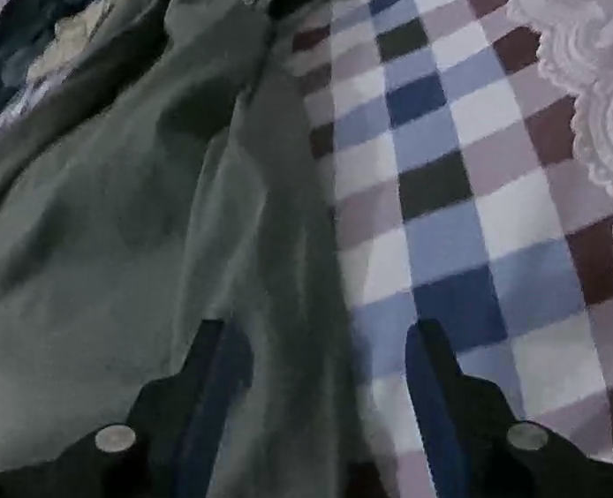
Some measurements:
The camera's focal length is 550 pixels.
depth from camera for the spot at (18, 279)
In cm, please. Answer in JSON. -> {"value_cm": 26.6}
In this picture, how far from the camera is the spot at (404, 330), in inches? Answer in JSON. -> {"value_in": 6.5}
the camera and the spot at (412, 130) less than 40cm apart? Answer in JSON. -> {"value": true}
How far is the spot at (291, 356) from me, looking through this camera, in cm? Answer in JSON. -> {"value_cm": 17.0}
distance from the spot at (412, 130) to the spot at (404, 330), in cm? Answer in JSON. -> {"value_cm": 8.2}
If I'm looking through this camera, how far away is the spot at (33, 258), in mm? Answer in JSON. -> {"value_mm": 257}
